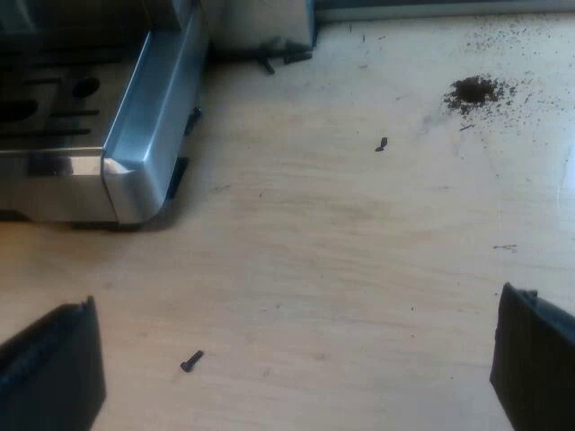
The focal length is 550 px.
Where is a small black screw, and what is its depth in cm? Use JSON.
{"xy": [190, 361], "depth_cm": 30.2}
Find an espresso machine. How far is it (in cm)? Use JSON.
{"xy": [135, 153], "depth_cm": 32.1}
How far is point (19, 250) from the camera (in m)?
0.37
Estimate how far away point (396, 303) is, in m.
0.30
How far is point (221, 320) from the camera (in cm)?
31.4
